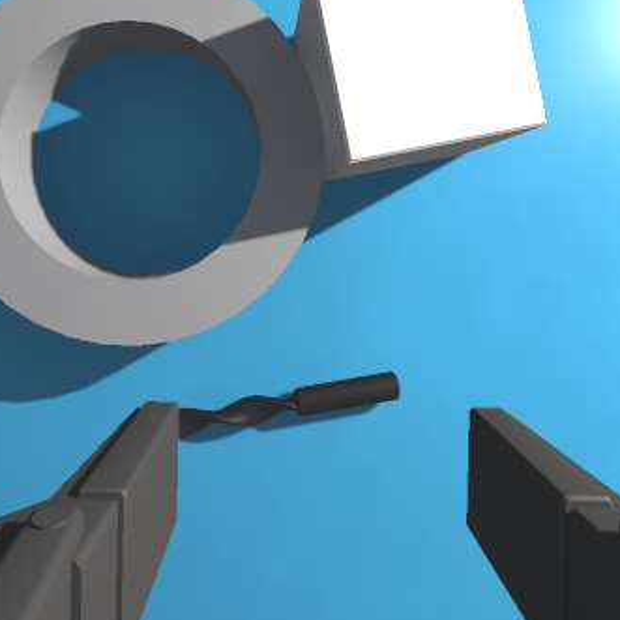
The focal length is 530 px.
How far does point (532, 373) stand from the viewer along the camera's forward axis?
19.4cm

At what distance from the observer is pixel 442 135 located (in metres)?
0.126

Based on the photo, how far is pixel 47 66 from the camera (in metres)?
0.146

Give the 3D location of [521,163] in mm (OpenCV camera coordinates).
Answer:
(74, -52, 181)

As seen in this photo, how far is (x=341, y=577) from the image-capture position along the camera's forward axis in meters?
0.198

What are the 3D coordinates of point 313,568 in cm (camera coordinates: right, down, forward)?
(0.1, 8.6, 19.7)

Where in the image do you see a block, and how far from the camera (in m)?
(418, 51), 0.122 m

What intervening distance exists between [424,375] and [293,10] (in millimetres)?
134

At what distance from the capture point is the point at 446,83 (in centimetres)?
12.4

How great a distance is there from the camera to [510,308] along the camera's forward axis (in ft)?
0.620

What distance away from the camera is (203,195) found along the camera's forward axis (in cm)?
17.2

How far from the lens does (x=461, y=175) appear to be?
180 millimetres
